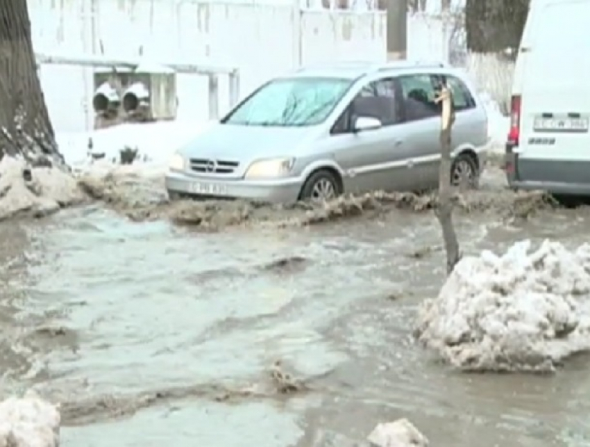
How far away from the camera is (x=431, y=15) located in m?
28.8

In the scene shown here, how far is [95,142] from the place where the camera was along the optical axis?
754 inches

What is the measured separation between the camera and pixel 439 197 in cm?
848

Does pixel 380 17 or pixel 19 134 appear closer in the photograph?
pixel 19 134

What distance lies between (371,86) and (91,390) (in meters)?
7.64

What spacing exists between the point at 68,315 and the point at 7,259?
90.1 inches

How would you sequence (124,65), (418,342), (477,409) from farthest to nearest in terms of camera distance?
(124,65) > (418,342) > (477,409)

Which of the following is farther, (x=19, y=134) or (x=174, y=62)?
(x=174, y=62)

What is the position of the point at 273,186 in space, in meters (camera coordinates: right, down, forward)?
(-0.21, -0.36, 12.25)

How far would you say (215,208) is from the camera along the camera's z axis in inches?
485

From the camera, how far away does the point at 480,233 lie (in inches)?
462

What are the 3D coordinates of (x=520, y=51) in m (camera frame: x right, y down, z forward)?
(2.28, -1.73, 12.66)

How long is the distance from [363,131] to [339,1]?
23.6m

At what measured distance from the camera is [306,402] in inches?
250

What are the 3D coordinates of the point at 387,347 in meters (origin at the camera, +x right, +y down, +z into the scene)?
(0.55, 0.74, 7.43)

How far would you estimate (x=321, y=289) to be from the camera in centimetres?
923

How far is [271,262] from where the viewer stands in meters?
10.2

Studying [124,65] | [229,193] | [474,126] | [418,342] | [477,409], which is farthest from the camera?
[124,65]

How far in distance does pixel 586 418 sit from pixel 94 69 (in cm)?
1673

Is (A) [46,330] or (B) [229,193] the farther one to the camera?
(B) [229,193]

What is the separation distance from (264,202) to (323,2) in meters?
23.6

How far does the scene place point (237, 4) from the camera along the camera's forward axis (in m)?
24.8

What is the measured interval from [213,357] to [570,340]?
2.04 meters
